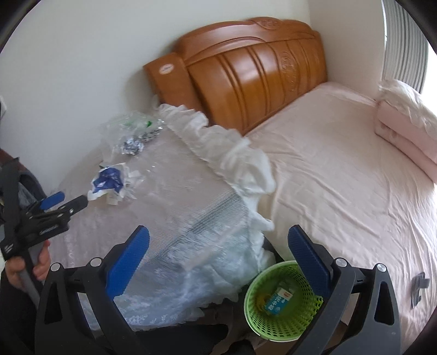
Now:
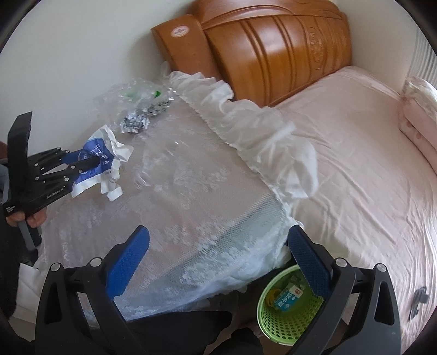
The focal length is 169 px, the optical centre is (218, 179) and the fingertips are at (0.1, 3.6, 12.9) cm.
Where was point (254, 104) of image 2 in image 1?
[222, 128]
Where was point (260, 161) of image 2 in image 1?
[224, 168]
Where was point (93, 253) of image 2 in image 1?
[96, 251]
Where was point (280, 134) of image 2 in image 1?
[237, 147]
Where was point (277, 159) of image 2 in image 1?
[236, 165]
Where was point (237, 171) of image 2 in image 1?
[208, 177]
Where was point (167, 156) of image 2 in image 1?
[157, 170]
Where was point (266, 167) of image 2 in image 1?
[228, 171]
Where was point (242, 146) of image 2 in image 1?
[211, 159]
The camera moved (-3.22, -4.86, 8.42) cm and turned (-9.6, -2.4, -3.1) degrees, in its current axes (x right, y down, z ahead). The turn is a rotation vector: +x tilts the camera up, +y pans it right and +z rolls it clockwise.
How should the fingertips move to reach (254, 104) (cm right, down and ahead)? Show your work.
In image 1: (222, 128)
Lens distortion: too large to triangulate
Depth by eye ≈ 28.0 cm
Right of the camera ≈ 6.5 cm
Down from the camera ≈ -13.7 cm
Offset = (right, down, depth) − fingertips = (6.5, -13.7, 28.0) − (0.1, 3.6, 12.9) = (6.4, -17.3, 15.1) cm
Between the fingers? no
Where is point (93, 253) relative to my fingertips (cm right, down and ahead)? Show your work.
In image 1: (96, 251)
Lens distortion: too large to triangulate
Depth by eye ≈ 22.3 cm
Right of the camera ≈ -22.7 cm
Down from the camera ≈ 13.3 cm
Offset = (right, down, depth) − fingertips = (-22.7, 13.3, 22.3) − (0.1, 3.6, 12.9) = (-22.8, 9.7, 9.4) cm
Between the fingers? no
